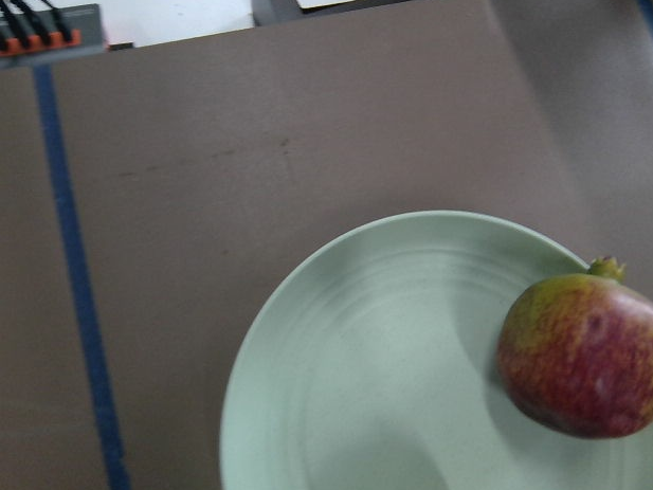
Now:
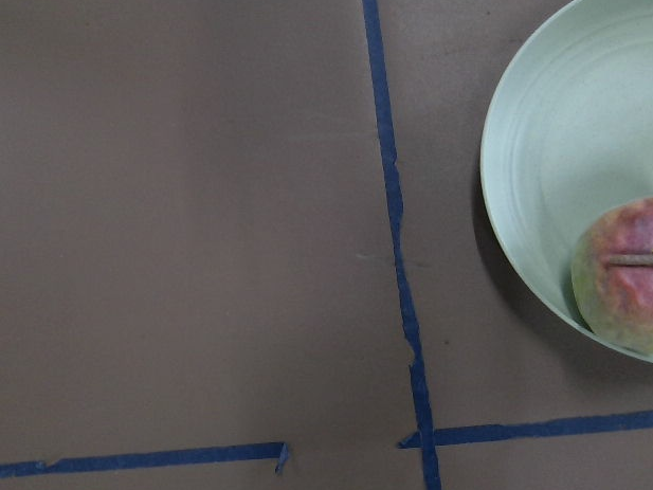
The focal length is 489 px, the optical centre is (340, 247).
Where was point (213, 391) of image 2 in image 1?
out of view
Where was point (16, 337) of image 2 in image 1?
out of view
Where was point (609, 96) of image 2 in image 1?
[369, 343]
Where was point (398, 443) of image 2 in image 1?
out of view
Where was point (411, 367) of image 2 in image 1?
out of view
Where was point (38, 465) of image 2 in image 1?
out of view
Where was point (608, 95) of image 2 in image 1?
[368, 342]
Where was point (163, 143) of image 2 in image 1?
out of view
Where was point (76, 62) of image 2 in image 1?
out of view
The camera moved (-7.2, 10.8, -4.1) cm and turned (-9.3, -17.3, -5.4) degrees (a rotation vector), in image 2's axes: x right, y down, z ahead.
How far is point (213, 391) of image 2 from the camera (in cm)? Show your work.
In image 1: out of view, so can't triangulate
Depth ≈ 33.3 cm
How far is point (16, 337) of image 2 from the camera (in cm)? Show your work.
In image 1: out of view, so can't triangulate
Depth ≈ 36.2 cm
